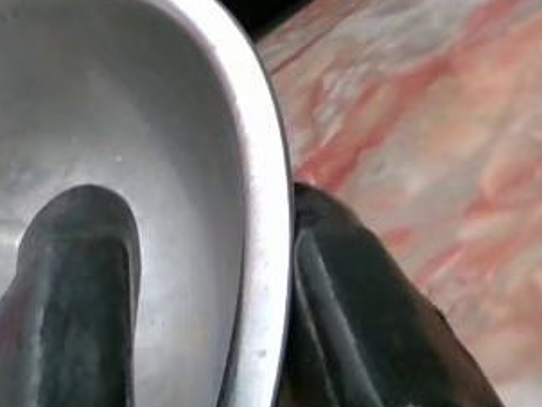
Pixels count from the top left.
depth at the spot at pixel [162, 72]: 13.2 cm
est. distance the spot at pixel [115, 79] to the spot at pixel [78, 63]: 1.3 cm
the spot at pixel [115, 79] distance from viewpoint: 14.4 cm
